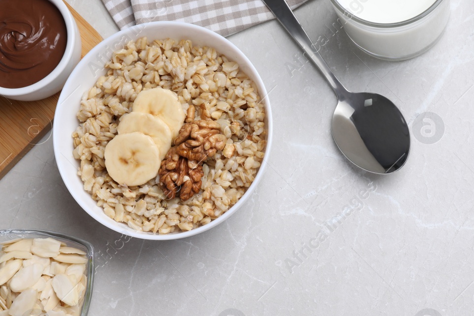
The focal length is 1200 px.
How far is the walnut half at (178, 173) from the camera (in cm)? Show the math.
Opposite edges: (179, 147), (179, 196)
True size ≈ 3.4 cm
Apparent size = 196 − 147 = 49 px
Depth = focal length × true size ÷ apparent size = 1200 × 3.4 ÷ 49 = 83.3 cm
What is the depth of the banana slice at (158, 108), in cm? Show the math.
Opposite edges: (138, 94), (183, 123)
True size ≈ 3.7 cm
Apparent size = √((183 − 138)² + (123 − 94)²) = 54 px
Depth = focal length × true size ÷ apparent size = 1200 × 3.7 ÷ 54 = 82.2 cm
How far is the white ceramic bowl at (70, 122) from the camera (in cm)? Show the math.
Opposite edges: (53, 130), (272, 130)
True size ≈ 15.2 cm
Apparent size = 272 − 53 = 219 px
Depth = focal length × true size ÷ apparent size = 1200 × 15.2 ÷ 219 = 83.3 cm
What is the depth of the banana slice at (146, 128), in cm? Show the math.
Opposite edges: (121, 116), (170, 147)
True size ≈ 4.0 cm
Apparent size = √((170 − 121)² + (147 − 116)²) = 58 px
Depth = focal length × true size ÷ apparent size = 1200 × 4.0 ÷ 58 = 82.8 cm
